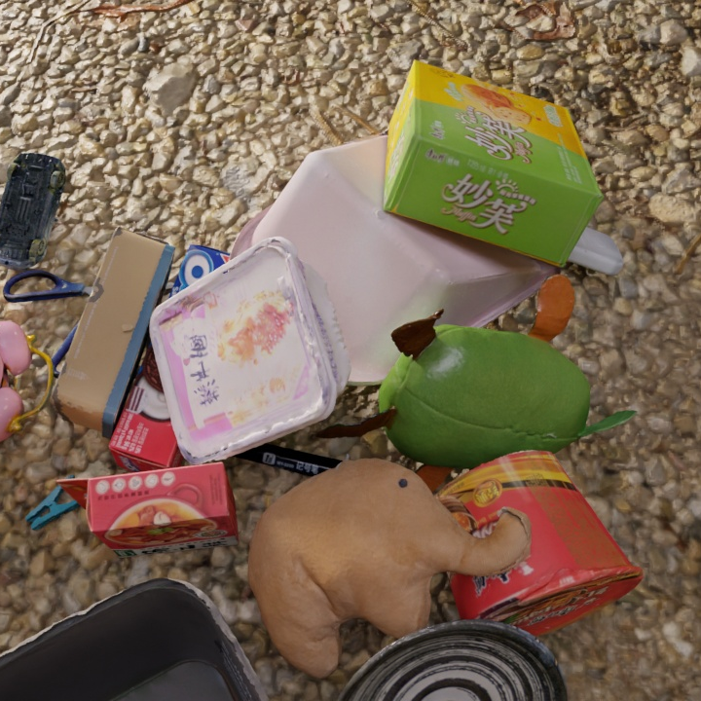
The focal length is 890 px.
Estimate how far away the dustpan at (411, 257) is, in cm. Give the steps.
Edge pixels: (310, 152), (484, 326)
Actual size across the view: about 22.2 cm
Size in pixels = sqrt((484 - 310)^2 + (326 - 152)^2) = 246 px
Depth = focal length * actual size / size in pixels = 890 * 22.2 / 246 = 80.3 cm
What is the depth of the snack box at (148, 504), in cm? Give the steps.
Edge pixels: (62, 488), (226, 470)
Actual size across the view: about 13.0 cm
Size in pixels = sqrt((226 - 62)^2 + (488 - 470)^2) = 165 px
Depth = focal length * actual size / size in pixels = 890 * 13.0 / 165 = 70.1 cm
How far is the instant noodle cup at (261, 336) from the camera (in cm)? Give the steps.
Edge pixels: (161, 383), (335, 316)
Actual size across the view: about 14.4 cm
Size in pixels = sqrt((335 - 161)^2 + (383 - 316)^2) = 186 px
Depth = focal length * actual size / size in pixels = 890 * 14.4 / 186 = 68.9 cm
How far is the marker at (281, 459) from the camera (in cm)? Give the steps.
Edge pixels: (235, 455), (341, 461)
Actual size across the view: about 9.1 cm
Size in pixels = sqrt((341 - 235)^2 + (461 - 455)^2) = 106 px
Depth = focal length * actual size / size in pixels = 890 * 9.1 / 106 = 76.4 cm
